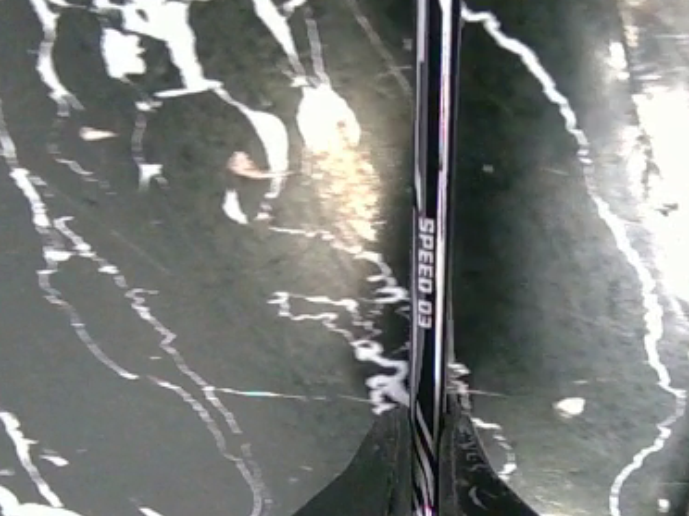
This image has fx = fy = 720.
I'd like to know which is nearer the camera: the surface at (178,267) or the surface at (204,502). It's the surface at (178,267).
Quick check: how far is the surface at (347,418) from the surface at (615,54)? Measure in centimeters. It comes to 8.7 cm.
Give me the depth of the surface at (269,41). Measure in centimeters. 12.2 cm or so.
How far into the scene is the surface at (615,54), counting from the camera? Measure in centimeters. Depth: 11.2 cm.
please estimate depth for the surface at (615,87)
Measure in centimeters. Around 11.3 cm.
How far does the surface at (347,418) lie from the point of view of this shot? Measure in centimeters. I'd say 15.1 cm.
How far is the surface at (536,254) away from the surface at (615,87)? Measure in centimeters. Just about 3.1 cm.
What's the z-distance of the surface at (536,254) from the camera? Measure in centimeters. It's roughly 12.7 cm from the lens.
